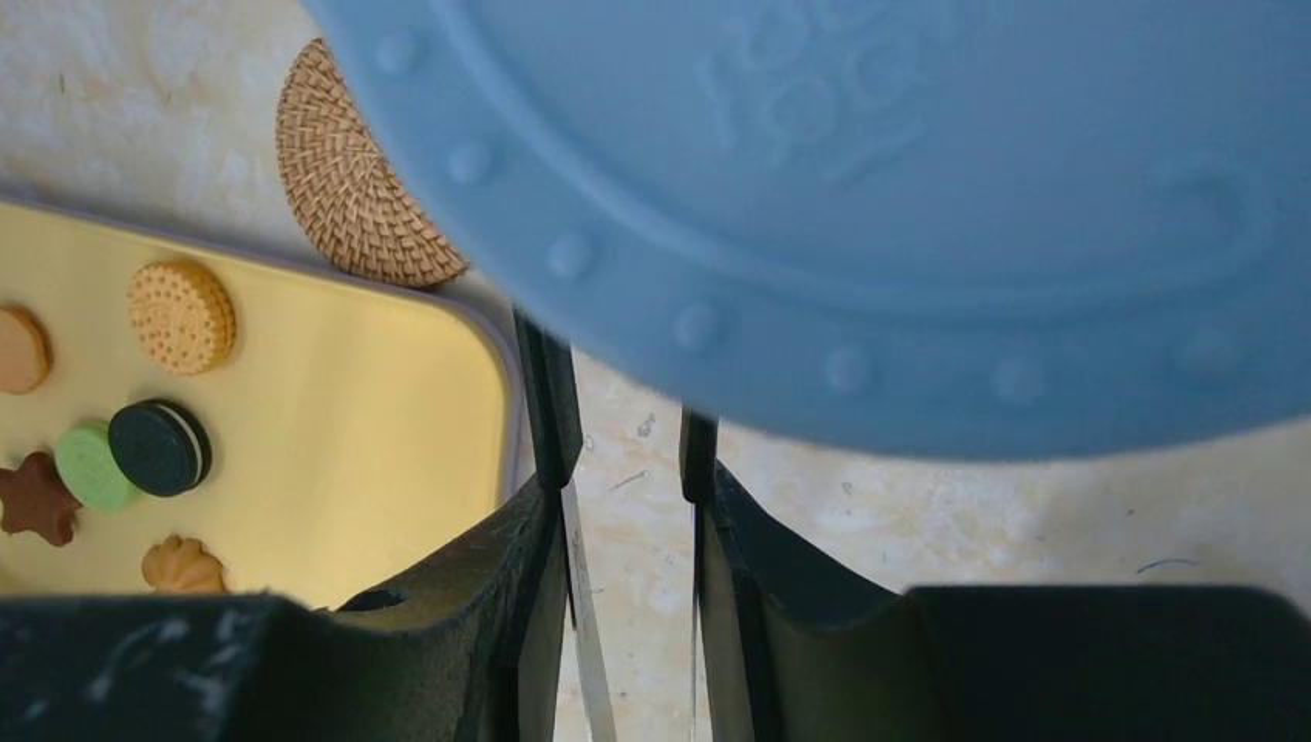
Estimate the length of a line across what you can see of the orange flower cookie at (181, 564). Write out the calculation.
Actual span ≈ 3.9 cm
Opposite edges: (143, 564), (220, 564)
Apparent span = 220 − 143 = 77 px
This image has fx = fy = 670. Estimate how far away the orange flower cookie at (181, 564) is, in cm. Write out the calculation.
Distance = focal length × actual span ÷ apparent span = 670 × 3.9 ÷ 77 = 33.9 cm
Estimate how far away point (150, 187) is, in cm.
28.6
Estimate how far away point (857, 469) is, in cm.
24.4
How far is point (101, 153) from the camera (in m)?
0.288
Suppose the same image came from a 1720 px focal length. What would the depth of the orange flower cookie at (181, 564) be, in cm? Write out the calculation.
Distance = focal length × actual span ÷ apparent span = 1720 × 3.9 ÷ 77 = 87.1 cm
